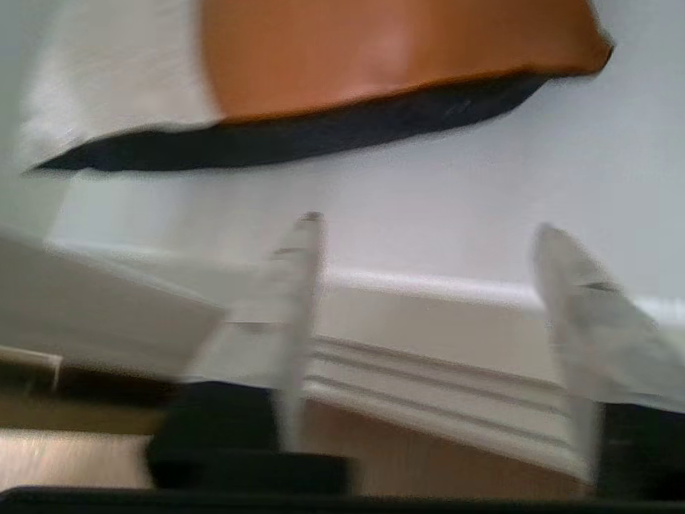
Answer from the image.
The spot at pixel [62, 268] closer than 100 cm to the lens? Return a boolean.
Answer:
True
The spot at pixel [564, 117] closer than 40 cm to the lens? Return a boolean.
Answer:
True
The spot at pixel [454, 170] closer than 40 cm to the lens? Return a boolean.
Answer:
True
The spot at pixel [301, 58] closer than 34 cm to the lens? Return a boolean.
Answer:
True
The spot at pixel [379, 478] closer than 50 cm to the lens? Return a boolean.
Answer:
False
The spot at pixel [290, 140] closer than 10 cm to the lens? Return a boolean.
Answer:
False
